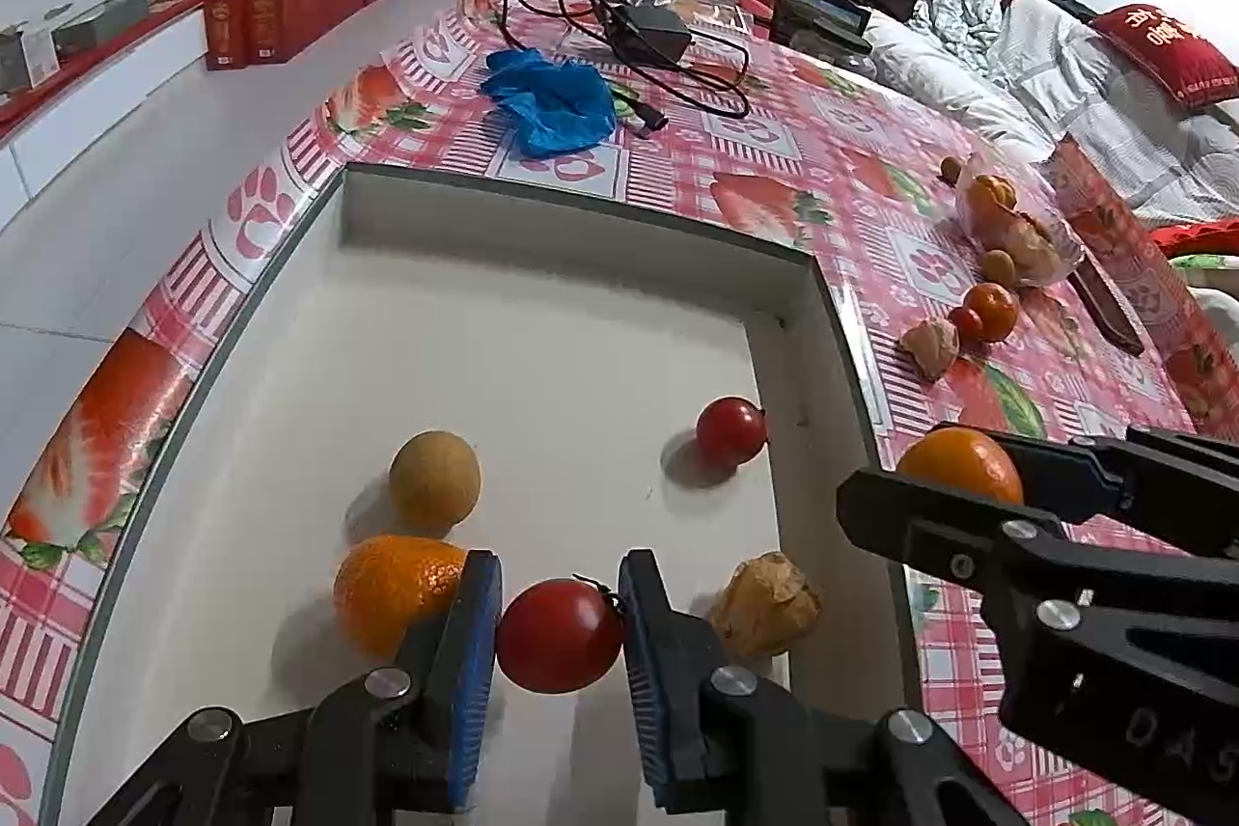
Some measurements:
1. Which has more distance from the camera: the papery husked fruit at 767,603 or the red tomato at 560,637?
papery husked fruit
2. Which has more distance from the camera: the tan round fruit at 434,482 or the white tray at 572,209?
white tray
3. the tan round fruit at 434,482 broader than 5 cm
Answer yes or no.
No.
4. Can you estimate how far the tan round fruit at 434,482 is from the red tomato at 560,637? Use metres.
0.063
